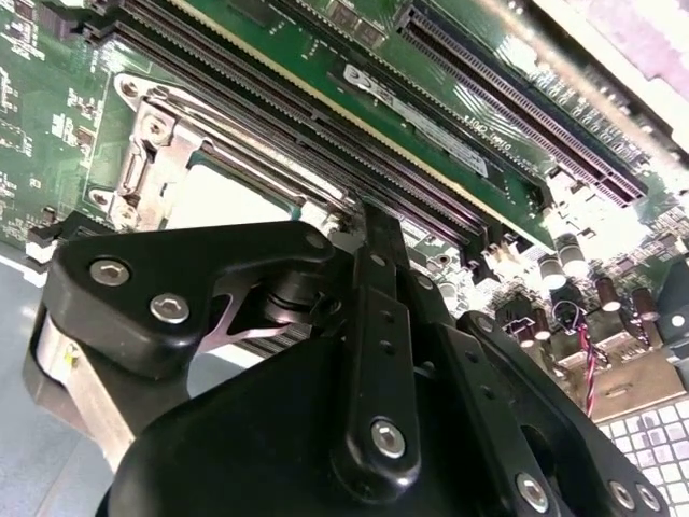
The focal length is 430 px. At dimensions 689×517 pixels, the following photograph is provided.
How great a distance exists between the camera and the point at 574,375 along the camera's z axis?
18.3cm

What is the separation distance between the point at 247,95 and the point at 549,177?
0.10 m

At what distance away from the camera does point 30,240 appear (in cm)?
17.0

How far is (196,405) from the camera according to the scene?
0.06 meters

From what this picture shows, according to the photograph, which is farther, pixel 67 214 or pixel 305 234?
pixel 67 214

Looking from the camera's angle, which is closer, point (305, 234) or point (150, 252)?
point (150, 252)

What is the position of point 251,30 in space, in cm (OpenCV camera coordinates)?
(-2.0, -4.9, 9.2)

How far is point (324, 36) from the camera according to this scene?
0.366ft

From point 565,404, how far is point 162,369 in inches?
3.33

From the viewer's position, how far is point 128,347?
0.222ft

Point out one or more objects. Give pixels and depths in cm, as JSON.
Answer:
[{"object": "green circuit board", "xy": [431, 120], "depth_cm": 11.9}]

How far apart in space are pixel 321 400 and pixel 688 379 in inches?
5.95

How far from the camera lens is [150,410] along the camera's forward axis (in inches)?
2.59

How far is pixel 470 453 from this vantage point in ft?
0.23

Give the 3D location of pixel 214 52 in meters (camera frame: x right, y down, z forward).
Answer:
(-0.036, -0.058, 0.120)

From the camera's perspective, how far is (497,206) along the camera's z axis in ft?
0.37

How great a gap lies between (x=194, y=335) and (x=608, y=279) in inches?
6.19

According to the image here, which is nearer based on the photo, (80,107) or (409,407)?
(409,407)
